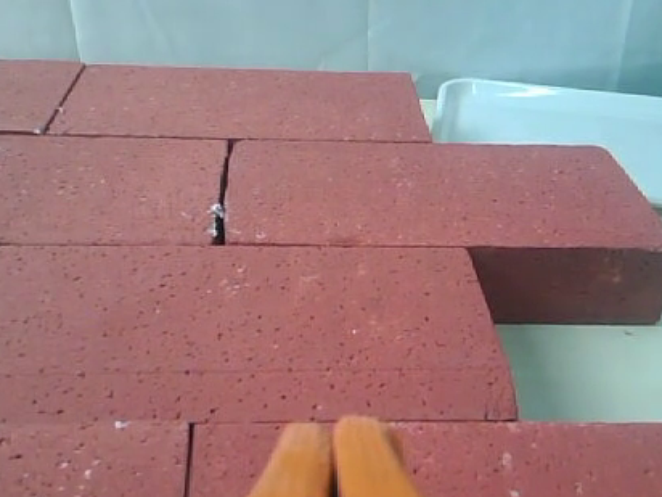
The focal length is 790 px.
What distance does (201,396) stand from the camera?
302 millimetres

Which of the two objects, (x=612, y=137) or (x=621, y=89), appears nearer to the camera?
(x=612, y=137)

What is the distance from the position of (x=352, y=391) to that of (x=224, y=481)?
0.064m

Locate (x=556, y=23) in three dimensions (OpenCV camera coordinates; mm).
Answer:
(190, -189, 673)

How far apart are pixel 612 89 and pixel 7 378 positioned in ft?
1.890

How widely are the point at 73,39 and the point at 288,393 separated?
496 millimetres

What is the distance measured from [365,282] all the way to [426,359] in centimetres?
5.8

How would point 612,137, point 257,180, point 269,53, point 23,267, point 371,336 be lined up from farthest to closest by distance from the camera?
1. point 269,53
2. point 612,137
3. point 257,180
4. point 23,267
5. point 371,336

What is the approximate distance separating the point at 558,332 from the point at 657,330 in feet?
0.178

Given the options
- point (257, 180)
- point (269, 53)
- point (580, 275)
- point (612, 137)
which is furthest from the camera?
point (269, 53)

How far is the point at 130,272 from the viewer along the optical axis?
1.206 feet

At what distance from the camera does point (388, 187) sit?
0.444 m

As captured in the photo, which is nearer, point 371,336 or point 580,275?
point 371,336

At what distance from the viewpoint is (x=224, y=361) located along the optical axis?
32.0 centimetres

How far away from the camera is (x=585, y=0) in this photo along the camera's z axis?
26.10 inches

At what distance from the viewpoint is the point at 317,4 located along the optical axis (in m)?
0.670

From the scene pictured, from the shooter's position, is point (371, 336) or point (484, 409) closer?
point (484, 409)

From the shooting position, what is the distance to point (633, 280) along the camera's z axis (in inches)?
16.06

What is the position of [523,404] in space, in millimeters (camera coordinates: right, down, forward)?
(91, 74, 374)

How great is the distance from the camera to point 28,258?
0.375 meters

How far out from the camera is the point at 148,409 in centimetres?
29.6

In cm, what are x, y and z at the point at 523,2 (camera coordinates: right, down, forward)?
(16.0, -20.4, 66.5)

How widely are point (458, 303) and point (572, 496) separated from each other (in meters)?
0.109
